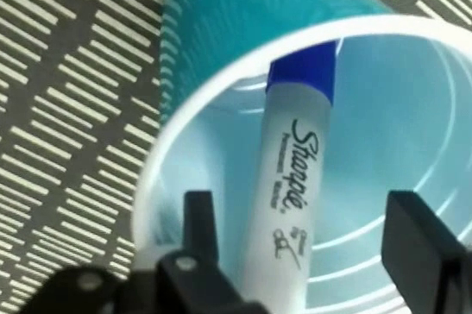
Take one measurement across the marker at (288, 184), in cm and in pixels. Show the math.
True span ≈ 1.7 cm
Edge pixels: (256, 180), (319, 189)
Apparent span = √((319 − 256)² + (189 − 180)²) = 64 px
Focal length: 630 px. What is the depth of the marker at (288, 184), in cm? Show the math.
Distance from the camera = focal length × true span / apparent span = 630 × 1.7 / 64 = 16.7 cm
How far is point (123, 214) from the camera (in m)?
0.290
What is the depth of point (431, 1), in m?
0.251
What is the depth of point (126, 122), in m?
0.265
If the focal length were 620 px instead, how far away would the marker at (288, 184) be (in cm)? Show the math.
Distance from the camera = focal length × true span / apparent span = 620 × 1.7 / 64 = 16.5 cm
